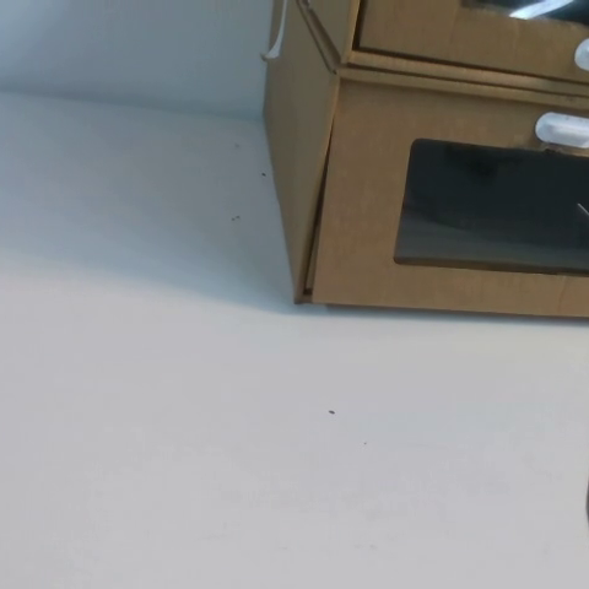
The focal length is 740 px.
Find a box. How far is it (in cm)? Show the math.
Pixel: (420, 184)
Edge pixels: (472, 311), (527, 89)
Span in pixels = sqrt((527 - 472)**2 + (311 - 89)**2) = 229 px
Actual span ~ 13.1 cm
Depth = focal length * actual span / span in pixels = 740 * 13.1 / 229 = 42.3 cm
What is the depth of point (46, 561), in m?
0.259
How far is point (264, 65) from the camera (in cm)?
64.5
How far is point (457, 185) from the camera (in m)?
0.411
